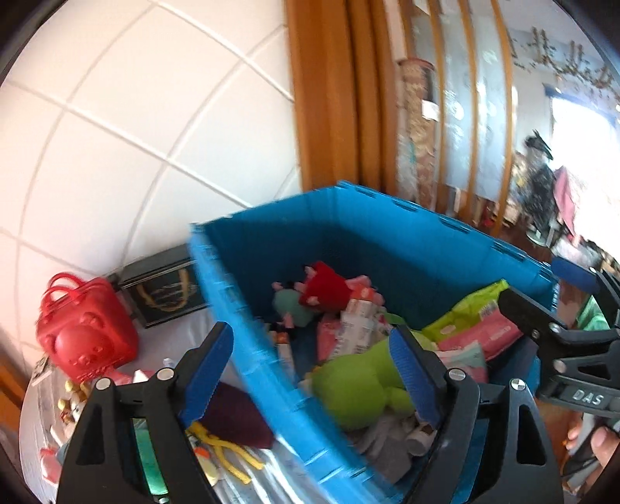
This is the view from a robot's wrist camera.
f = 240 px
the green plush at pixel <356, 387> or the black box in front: green plush
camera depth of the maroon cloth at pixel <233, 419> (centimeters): 35
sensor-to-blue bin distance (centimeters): 44
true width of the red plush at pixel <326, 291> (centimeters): 10
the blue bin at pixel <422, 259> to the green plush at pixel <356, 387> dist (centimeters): 29
